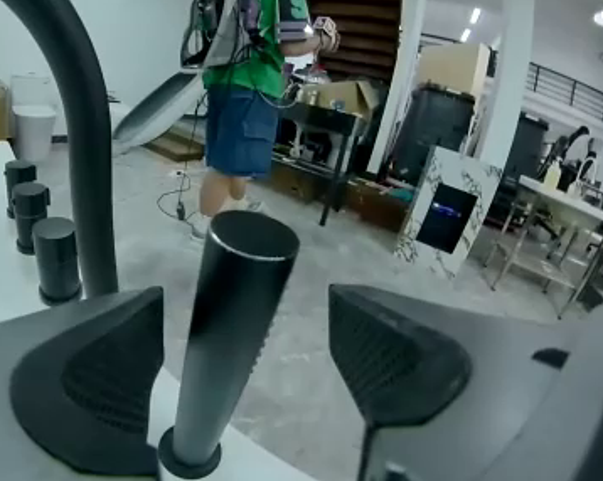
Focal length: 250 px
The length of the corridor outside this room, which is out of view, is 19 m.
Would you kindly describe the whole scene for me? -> In the foreground, a gripper's open jaws sit on either side of a black cylindrical handle, with a thick curved black tube and some short black knobs to the left. Behind them, a person in a green top and blue shorts stands on a pale floor near a dark table with a cardboard box on it. Farther back there are a white toilet, a marble-patterned panel with a dark rectangle, a metal table and a railing.
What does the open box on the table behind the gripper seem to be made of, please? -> Brown cardboard.
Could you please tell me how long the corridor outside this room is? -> The corridor outside this room is 19 m long.
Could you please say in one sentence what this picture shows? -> A gripper's two dark jaws are open around an upright black cylindrical handle, with a person standing in a cluttered indoor space behind it.
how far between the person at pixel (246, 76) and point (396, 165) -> 1832 mm
